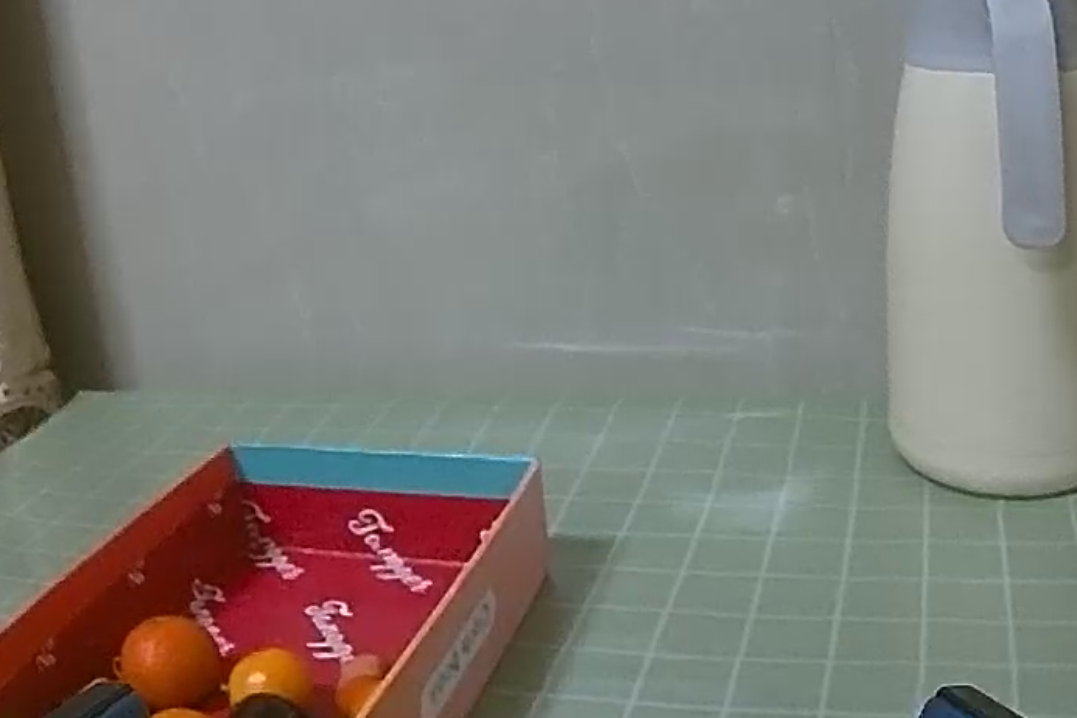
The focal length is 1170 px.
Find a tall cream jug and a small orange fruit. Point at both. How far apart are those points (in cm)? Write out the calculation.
Tall cream jug: pixel (1009, 248), depth ~ 49.5 cm
Small orange fruit: pixel (170, 662), depth ~ 44.4 cm
Gap in the image plane ~ 40.0 cm
Depth gap = 49.5 - 44.4 = 5.1 cm
Total distance = sqrt(gap in the image plane**2 + depth gap**2) = sqrt(40.0**2 + 5.1**2) = 40.3 cm
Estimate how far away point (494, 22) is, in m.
0.700
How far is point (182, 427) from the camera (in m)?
0.772
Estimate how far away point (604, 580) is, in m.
0.531
